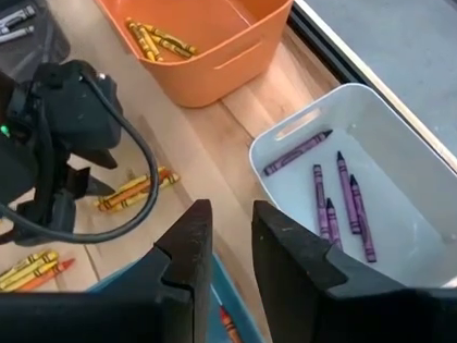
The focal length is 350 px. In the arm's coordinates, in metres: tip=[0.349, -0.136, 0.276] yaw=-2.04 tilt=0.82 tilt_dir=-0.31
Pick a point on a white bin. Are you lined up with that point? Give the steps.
White bin: at (381, 184)
Where the gripper would land, going straight down: (261, 295)
Gap right in the picture ≈ 0.134 m
Gap up in the picture ≈ 0.108 m
Picture right, in the arm's axes = (cos(yaw), sin(yaw)) = (cos(-2.04), sin(-2.04)) = (-0.452, -0.892)
Picture up, in the arm's axes = (-sin(yaw), cos(yaw)) = (0.892, -0.452)
Move = gap right * picture right + gap up * picture up = 0.134 * (-0.452, -0.892) + 0.108 * (0.892, -0.452) = (0.036, -0.168) m
Target = tip + move = (0.349, -0.136) + (0.036, -0.168) = (0.385, -0.304) m
Length of the move = sqrt(0.036^2 + (-0.168)^2) = 0.172 m
Lined up (within 0.02 m)? 0.172 >= 0.02, so no
